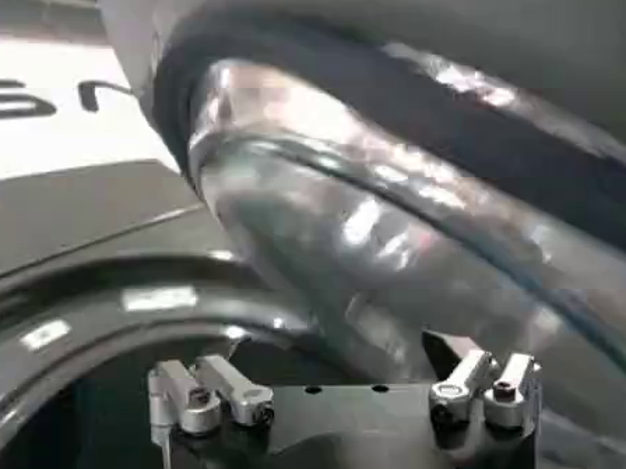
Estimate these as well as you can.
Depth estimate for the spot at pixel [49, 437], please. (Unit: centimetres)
33.8 centimetres
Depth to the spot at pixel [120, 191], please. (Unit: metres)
0.584 metres
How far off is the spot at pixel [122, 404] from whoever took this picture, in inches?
15.2 inches
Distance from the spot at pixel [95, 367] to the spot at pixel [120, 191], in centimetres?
26.2 centimetres
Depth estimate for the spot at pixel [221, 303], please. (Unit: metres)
0.484 metres
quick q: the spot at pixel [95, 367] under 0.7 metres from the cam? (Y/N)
Y
